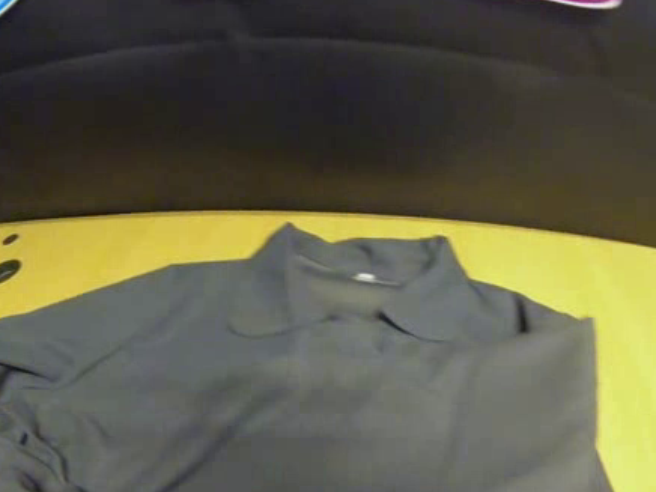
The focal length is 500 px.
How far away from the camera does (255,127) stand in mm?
476

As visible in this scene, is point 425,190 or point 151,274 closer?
point 151,274

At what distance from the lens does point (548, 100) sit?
41.6 centimetres

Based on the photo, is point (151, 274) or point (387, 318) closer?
point (387, 318)

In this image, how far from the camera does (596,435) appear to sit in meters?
0.302

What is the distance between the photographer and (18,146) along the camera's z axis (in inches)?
19.17

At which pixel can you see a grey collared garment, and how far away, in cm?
(291, 414), 31.6 cm

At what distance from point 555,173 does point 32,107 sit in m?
0.565

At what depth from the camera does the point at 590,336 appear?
361mm

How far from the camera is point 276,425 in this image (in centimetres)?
30.6

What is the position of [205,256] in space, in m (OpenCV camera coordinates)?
(-0.133, 0.010, 0.515)

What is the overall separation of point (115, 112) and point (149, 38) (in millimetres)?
108

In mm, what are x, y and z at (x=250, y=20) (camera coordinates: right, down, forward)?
(-58, -229, 375)

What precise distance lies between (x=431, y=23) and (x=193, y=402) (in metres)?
0.399

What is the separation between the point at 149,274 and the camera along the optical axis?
0.470m

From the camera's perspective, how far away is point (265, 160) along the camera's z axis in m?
0.515

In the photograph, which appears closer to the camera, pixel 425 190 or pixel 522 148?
pixel 522 148

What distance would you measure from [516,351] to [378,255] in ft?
0.602
